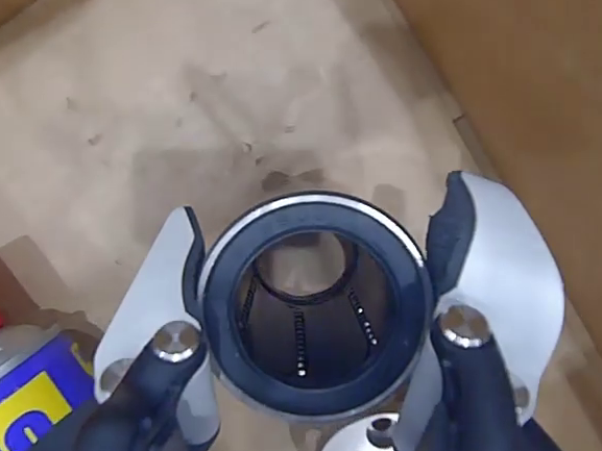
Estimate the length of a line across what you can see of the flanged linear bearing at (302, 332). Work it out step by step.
True size ≈ 4.7 cm
Opposite edges: (272, 411), (354, 198)
Apparent size = √((354 − 272)² + (411 − 198)²) = 228 px
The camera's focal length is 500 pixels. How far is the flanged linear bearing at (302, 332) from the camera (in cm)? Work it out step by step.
Distance from the camera = focal length × true size ÷ apparent size = 500 × 4.7 ÷ 228 = 10.3 cm
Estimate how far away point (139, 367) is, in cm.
8.2
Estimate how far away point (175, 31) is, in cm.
16.8
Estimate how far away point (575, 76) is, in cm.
9.5
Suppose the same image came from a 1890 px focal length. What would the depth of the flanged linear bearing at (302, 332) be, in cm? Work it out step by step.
Distance from the camera = focal length × true size ÷ apparent size = 1890 × 4.7 ÷ 228 = 39.0 cm
